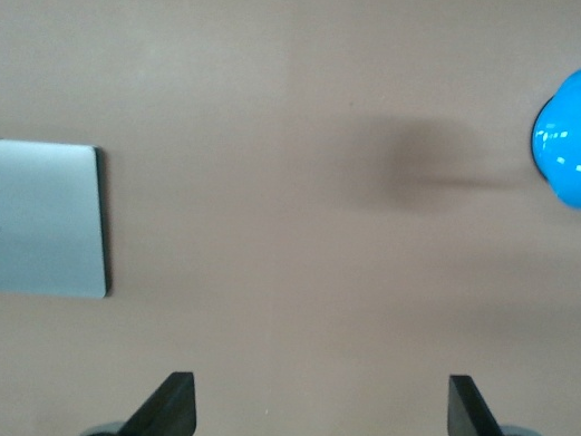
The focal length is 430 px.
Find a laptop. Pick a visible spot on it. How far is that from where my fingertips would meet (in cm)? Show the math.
Where the fingertips would meet: at (325, 384), depth ≈ 16.4 cm
Laptop: at (50, 239), depth ≈ 58.6 cm
Forward = object depth - fingertip depth = 58.6 - 16.4 = 42.2 cm
Right of the fingertips ≈ -40.5 cm
Down from the fingertips ≈ -4.3 cm
Total distance = sqrt(forward^2 + right^2 + down^2) = sqrt(42.2^2 + (-40.5)^2 + (-4.3)^2) = 58.6 cm
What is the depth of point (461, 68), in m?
0.548
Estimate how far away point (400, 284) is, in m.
0.608
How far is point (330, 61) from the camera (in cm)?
54.6
